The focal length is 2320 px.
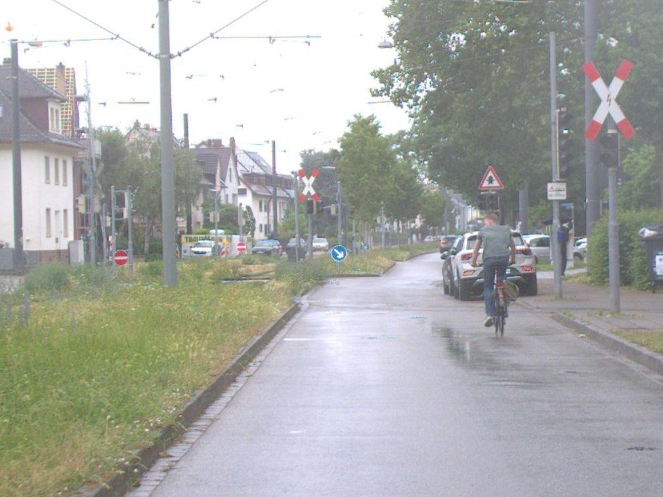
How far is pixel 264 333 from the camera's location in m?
30.8

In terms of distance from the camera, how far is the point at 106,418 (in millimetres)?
15540

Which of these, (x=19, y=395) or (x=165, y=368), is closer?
(x=19, y=395)

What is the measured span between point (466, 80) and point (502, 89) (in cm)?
180

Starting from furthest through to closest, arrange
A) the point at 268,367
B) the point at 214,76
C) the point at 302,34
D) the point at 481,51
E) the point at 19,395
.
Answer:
the point at 481,51 > the point at 214,76 > the point at 302,34 > the point at 268,367 > the point at 19,395

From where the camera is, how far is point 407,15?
76045 millimetres

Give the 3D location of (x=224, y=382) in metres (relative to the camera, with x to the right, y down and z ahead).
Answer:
(-0.97, 1.20, 20.99)

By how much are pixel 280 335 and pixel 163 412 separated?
581 inches

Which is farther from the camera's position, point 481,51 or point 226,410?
point 481,51

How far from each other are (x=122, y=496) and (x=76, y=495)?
606mm

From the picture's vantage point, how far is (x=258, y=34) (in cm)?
4981

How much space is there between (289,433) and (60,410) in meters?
2.95

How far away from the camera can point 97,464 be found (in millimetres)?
13209

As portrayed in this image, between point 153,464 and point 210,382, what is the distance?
20.9 feet

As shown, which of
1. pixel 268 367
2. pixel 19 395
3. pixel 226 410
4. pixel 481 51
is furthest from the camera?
pixel 481 51

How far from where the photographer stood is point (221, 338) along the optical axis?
1061 inches

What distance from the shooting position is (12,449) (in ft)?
41.3

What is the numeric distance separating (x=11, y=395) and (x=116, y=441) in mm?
1730

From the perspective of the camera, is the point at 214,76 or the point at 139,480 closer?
the point at 139,480

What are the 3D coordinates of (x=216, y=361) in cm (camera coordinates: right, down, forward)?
(-109, 107, 2212)

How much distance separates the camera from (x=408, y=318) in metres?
38.9

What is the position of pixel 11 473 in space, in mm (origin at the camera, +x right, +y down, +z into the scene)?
(-1639, 1148, 11912)

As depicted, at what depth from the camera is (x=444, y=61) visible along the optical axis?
248 feet
